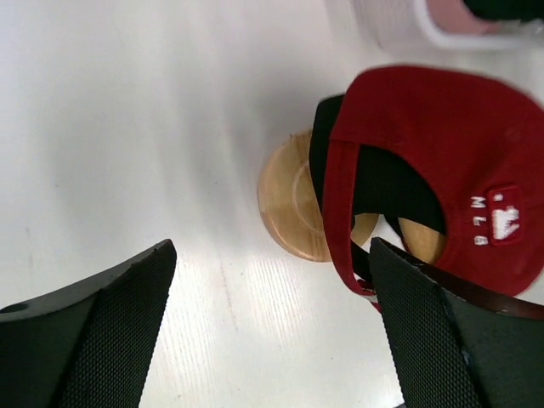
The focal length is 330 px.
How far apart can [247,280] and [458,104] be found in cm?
26.5

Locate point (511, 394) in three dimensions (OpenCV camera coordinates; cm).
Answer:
(4.7, 3.7, 6.5)

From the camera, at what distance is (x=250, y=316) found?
0.37 meters

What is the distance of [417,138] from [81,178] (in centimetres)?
28.5

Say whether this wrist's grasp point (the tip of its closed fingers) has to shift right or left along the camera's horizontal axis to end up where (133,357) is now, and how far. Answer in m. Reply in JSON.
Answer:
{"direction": "left", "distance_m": 0.043}

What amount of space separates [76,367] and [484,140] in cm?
19.5

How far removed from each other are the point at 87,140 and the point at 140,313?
25.3 cm

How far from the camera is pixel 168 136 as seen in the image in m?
0.33

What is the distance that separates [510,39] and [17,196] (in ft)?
1.74

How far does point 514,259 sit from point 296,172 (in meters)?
0.22

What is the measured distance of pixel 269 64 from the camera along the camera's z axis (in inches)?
14.66

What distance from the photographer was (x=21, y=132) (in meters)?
0.29

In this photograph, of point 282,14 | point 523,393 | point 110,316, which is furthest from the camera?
point 282,14

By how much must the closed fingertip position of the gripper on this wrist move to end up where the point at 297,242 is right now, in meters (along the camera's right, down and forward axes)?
(0.027, 0.022, 0.218)

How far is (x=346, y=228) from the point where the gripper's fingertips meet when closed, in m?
0.06

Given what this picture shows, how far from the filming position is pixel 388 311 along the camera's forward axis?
0.410 feet

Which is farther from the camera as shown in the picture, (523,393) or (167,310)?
(167,310)

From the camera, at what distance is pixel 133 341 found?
105mm

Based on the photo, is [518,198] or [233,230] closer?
[518,198]

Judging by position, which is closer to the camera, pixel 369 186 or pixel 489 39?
pixel 369 186

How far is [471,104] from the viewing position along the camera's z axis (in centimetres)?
18.0

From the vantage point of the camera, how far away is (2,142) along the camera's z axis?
11.09 inches

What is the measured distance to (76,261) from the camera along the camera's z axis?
11.96 inches

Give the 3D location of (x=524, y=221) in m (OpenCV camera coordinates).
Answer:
(0.131, 0.008, 0.173)

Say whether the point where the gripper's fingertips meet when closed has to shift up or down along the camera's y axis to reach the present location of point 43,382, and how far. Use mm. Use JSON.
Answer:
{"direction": "down", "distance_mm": 18}

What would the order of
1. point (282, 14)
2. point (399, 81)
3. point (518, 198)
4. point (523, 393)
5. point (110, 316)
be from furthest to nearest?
point (282, 14) → point (399, 81) → point (518, 198) → point (110, 316) → point (523, 393)

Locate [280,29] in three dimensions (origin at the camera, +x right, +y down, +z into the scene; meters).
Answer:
(0.007, -0.203, 0.377)
